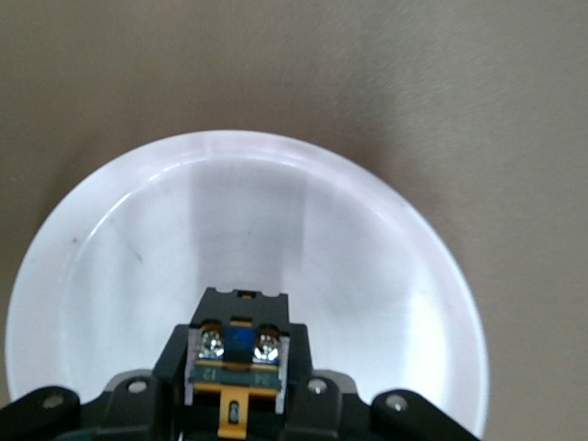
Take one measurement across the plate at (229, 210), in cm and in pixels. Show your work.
Actual size ≈ 16.9 cm
Edge pixels: (25, 256), (470, 292)
Size in pixels = √((470 − 25)² + (292 − 256)²) = 446 px
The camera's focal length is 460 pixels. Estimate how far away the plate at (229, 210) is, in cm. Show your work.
Distance = focal length × actual size / size in pixels = 460 × 16.9 / 446 = 17.4 cm
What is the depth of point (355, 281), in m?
0.175
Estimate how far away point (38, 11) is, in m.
0.181
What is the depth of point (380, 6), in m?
0.168
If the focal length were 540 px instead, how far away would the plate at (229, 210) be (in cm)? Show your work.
Distance = focal length × actual size / size in pixels = 540 × 16.9 / 446 = 20.5 cm
